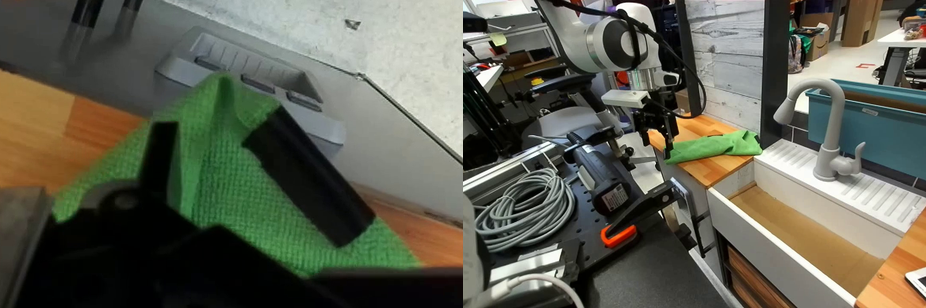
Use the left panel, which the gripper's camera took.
Q1. For a two-finger grasp, how wide is the black strip located at (310,179)?
A1. Close to 18 mm.

Q2. How long is the black strip located at (310,179) in reality?
A2. Looks like 49 mm.

